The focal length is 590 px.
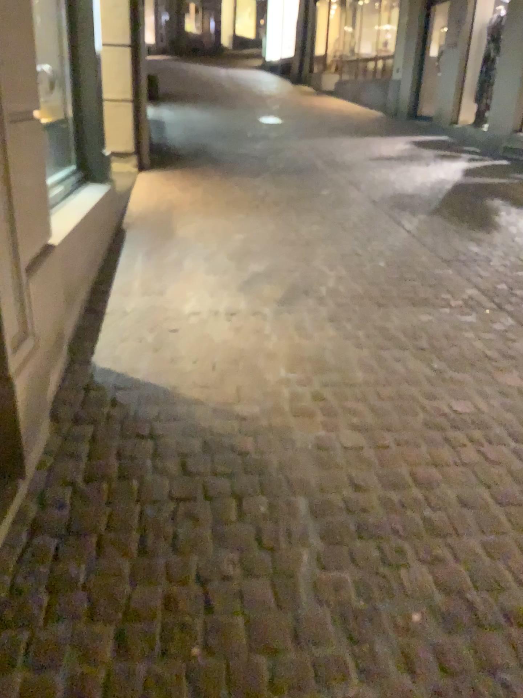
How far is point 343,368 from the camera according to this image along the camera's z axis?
266 cm

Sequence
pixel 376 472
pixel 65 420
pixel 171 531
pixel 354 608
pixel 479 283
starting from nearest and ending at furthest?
pixel 354 608, pixel 171 531, pixel 376 472, pixel 65 420, pixel 479 283

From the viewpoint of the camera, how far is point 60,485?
188 centimetres

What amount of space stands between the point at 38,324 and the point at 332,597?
1.27m

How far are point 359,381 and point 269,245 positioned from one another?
1.83 metres

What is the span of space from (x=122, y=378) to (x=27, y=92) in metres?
1.15

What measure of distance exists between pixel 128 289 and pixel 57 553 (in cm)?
189

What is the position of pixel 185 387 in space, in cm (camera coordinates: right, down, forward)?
(-31, 19, 244)

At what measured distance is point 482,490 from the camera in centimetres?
198

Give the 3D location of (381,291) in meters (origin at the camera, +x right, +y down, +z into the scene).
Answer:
(0.72, -0.30, 3.52)

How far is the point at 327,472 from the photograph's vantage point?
2014 millimetres

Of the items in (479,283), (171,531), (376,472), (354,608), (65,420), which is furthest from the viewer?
(479,283)

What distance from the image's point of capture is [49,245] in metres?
2.14

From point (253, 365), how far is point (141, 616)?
1327 millimetres

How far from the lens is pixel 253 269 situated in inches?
146

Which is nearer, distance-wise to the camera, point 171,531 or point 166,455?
point 171,531

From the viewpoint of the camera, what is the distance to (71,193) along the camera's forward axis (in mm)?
3230

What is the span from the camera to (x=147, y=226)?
14.3ft

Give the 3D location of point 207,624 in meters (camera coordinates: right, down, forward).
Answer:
(-0.13, 0.70, 1.46)

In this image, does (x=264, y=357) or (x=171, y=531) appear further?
(x=264, y=357)

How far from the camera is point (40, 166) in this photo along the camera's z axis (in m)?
2.04

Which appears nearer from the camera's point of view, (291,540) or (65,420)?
(291,540)

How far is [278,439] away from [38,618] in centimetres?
100
